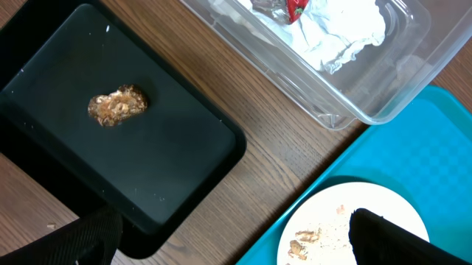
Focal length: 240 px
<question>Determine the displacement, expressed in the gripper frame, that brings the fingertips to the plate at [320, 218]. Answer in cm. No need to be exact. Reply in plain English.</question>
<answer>10 centimeters right, 15 centimeters down and 15 centimeters forward, relative to the hand.</answer>
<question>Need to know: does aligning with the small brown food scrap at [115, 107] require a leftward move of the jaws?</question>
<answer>Yes.</answer>
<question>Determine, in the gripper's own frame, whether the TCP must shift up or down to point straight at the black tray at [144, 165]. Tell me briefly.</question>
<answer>Move the gripper down.</answer>
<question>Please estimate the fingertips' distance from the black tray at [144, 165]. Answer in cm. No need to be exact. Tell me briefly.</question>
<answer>Estimated at 23 centimeters.</answer>
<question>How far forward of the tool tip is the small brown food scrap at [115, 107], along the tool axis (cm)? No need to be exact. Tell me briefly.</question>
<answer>I'd say 18 centimeters.</answer>
